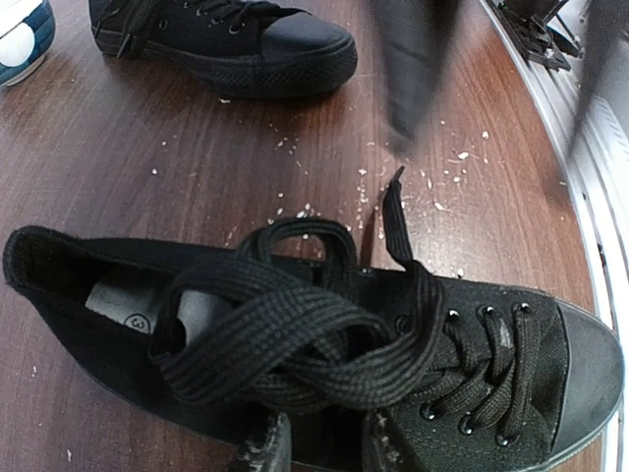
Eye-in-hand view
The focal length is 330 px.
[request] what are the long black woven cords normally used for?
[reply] tying a shoe closed
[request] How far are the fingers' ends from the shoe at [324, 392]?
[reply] 1.0 in.
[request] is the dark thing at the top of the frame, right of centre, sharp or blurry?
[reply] It's blurry, with its edges smeared out.
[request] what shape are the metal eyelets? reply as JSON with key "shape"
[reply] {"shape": "round"}
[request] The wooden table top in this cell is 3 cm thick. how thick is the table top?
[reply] The table top is 3 cm thick.
